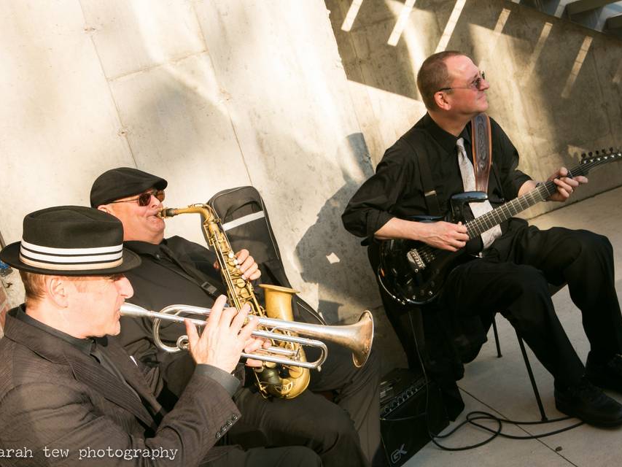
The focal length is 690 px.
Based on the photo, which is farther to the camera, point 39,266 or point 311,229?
point 311,229

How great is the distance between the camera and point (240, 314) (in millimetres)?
2089

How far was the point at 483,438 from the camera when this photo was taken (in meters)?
3.01

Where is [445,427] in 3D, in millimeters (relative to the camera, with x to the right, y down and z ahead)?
(621, 891, 3163)

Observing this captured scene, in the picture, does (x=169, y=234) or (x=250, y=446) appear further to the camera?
(x=169, y=234)

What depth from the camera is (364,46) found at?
18.2 ft

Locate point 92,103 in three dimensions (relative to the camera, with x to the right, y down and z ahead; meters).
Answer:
(-1.07, -0.64, 3.36)

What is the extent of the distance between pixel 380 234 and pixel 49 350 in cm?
169

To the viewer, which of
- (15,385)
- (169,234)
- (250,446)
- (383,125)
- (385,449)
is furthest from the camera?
(383,125)

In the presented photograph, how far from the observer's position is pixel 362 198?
3.29 metres

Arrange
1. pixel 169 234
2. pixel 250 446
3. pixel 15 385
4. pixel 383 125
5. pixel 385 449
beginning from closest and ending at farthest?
pixel 15 385 < pixel 250 446 < pixel 385 449 < pixel 169 234 < pixel 383 125

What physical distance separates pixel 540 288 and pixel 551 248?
0.36 metres

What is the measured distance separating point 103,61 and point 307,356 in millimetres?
1737

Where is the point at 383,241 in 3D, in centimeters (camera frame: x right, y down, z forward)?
(35, 4, 329)

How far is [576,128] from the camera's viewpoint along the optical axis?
6059 mm

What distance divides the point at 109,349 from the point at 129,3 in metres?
1.91

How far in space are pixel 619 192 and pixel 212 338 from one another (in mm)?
5112

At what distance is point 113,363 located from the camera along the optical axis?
221 centimetres

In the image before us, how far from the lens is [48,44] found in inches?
129

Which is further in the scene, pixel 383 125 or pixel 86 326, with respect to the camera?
pixel 383 125

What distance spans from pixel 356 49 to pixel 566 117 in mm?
1993

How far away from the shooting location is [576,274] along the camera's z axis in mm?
3016

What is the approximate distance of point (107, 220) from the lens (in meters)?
2.10
